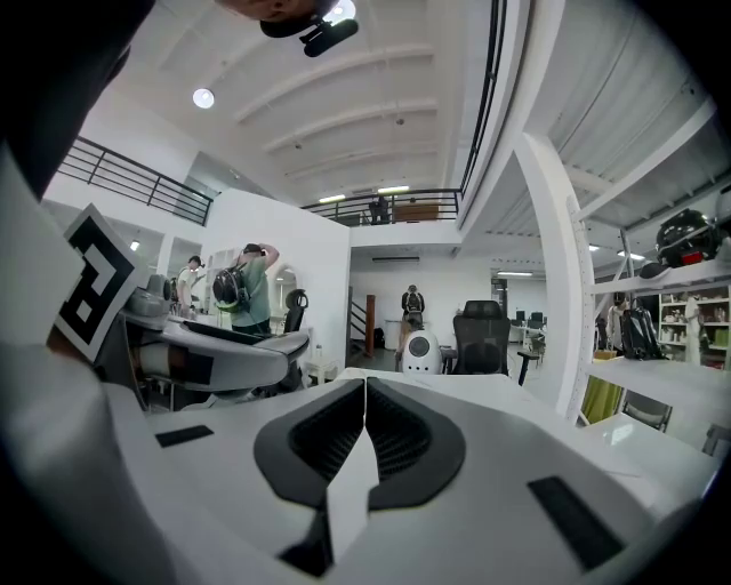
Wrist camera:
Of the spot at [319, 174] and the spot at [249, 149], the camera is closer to the spot at [249, 149].
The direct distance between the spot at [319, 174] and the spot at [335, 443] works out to 24 ft.
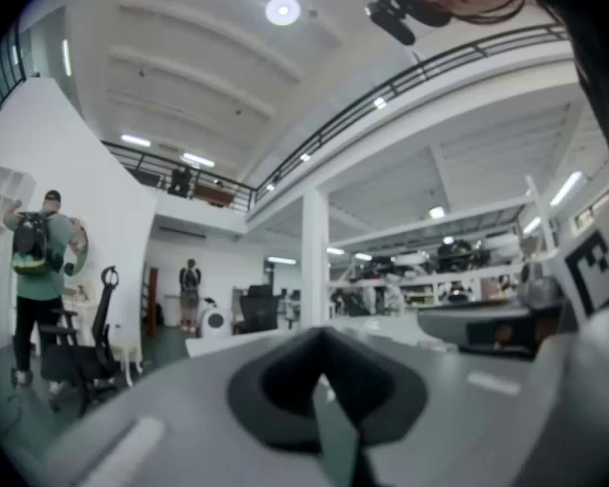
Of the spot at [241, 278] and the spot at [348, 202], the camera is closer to the spot at [348, 202].
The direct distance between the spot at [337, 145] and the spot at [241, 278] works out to 14 ft.
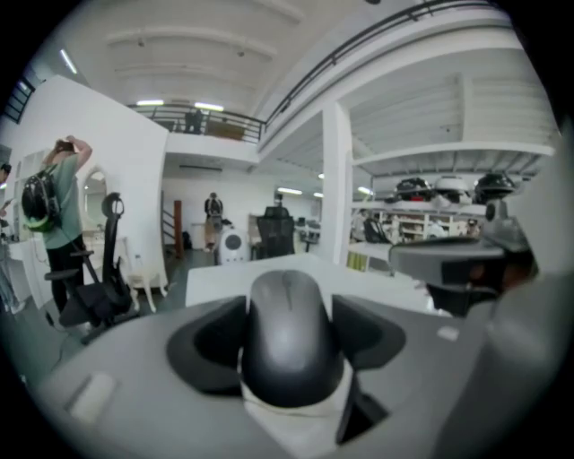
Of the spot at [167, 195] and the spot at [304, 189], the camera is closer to the spot at [167, 195].
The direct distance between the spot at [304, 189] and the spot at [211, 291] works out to 20 ft.
